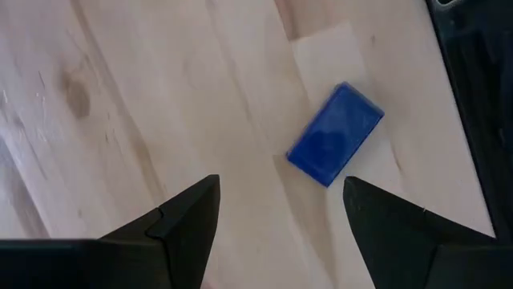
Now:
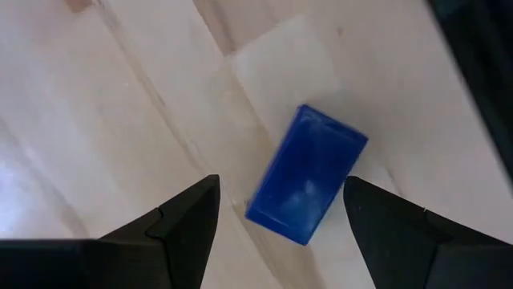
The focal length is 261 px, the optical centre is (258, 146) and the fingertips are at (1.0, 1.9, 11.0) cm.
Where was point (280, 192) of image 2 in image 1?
[312, 149]
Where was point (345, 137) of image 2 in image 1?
[367, 113]
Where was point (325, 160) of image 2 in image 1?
[349, 127]
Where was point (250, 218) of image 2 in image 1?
[290, 162]
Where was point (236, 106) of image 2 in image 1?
[290, 79]
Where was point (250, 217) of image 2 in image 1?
[290, 160]
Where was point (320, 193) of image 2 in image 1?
[342, 152]
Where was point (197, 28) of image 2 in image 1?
[271, 19]
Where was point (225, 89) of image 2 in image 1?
[284, 66]
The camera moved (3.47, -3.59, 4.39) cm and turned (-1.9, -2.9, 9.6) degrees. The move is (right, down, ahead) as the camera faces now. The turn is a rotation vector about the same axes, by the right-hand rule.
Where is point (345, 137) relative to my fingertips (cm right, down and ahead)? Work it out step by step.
In image 1: (367, 113)
Lens distortion: small
Corrected for the turn = (367, 113) rotated by (1.9, 2.9, -9.6) degrees = (375, 84)
Parallax in y = 84 - 137 = -53 px
Pixels from centre = 84 - 146 = -62 px
Depth = (focal length · move down - pixels from centre · move ahead) / parallax = (261 · (-3.59) - (-62) · 4.39) / (-53) = (-936.99 - (-272.18)) / (-53) = -664.81 / (-53) = 12.5 cm
Right of the camera = (x - centre x) · depth / focal length = (345 - 258) · 12.5 / 261 = 4.2 cm
Down from the camera = (y - centre y) · depth / focal length = (137 - 146) · 12.5 / 261 = -0.4 cm
Offset = (right, down, depth) - fingertips = (4.2, -0.4, 12.5) - (1.0, 1.9, 11.0) = (3.2, -2.3, 1.5) cm
Is that point where the fingertips would close? no
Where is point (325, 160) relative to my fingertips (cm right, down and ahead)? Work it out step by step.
In image 1: (349, 127)
Lens distortion: small
Corrected for the turn = (349, 127) rotated by (1.9, 2.9, -9.6) degrees = (359, 101)
Parallax in y = 101 - 160 = -59 px
Pixels from centre = 101 - 146 = -45 px
Depth = (focal length · move down - pixels from centre · move ahead) / parallax = (261 · (-3.59) - (-45) · 4.39) / (-59) = (-936.99 - (-197.55)) / (-59) = -739.44 / (-59) = 12.5 cm
Right of the camera = (x - centre x) · depth / focal length = (325 - 258) · 12.5 / 261 = 3.2 cm
Down from the camera = (y - centre y) · depth / focal length = (160 - 146) · 12.5 / 261 = 0.7 cm
Offset = (right, down, depth) - fingertips = (3.2, 0.7, 12.5) - (1.0, 1.9, 11.0) = (2.2, -1.2, 1.5) cm
Is that point where the fingertips would close? no
